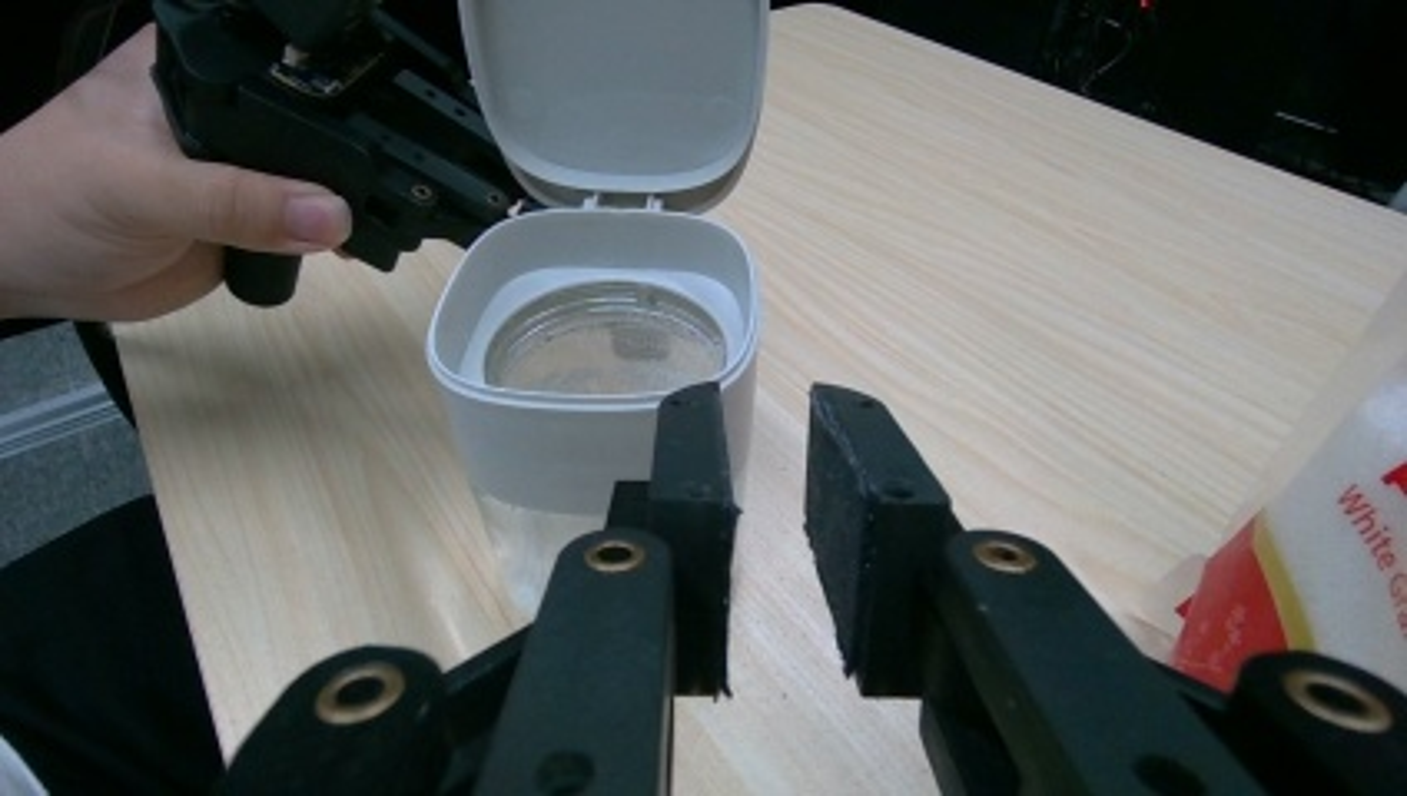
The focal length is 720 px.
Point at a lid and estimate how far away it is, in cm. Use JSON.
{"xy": [618, 81], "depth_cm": 19.9}
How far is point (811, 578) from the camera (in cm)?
23.4
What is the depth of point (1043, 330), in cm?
32.7
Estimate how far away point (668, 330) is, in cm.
19.3
